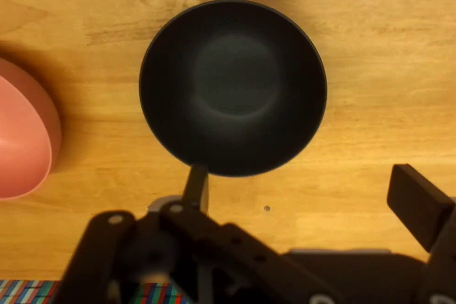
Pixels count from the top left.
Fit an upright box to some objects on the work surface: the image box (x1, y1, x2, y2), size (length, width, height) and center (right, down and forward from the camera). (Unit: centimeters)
black bowl: [140, 0, 327, 176], [16.7, 15.7, 7.3], [0.7, -6.8, 33.7] cm

